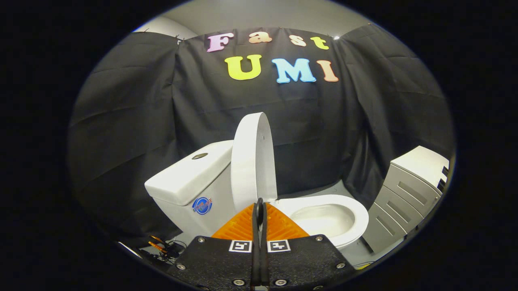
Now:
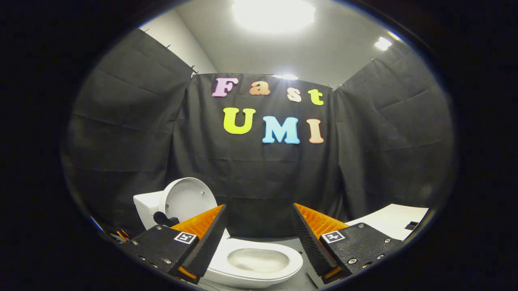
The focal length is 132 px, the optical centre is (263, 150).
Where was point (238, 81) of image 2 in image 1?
[233, 34]
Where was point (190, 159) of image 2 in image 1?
[200, 117]
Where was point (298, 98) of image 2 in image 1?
[303, 43]
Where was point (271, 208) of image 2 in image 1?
[301, 153]
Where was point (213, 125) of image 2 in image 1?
[217, 76]
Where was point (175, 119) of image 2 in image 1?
[171, 83]
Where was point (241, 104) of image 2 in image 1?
[243, 52]
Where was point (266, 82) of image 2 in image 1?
[265, 32]
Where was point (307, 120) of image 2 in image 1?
[318, 61]
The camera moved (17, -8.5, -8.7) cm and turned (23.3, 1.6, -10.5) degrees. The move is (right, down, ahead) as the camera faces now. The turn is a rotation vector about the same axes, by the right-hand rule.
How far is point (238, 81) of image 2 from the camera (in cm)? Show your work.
Same point in image 1: (233, 34)
Lens distortion: too large to triangulate
Depth ≈ 142.4 cm
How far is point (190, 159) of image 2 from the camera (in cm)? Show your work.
Same point in image 1: (200, 117)
Lens distortion: too large to triangulate
Depth ≈ 109.5 cm
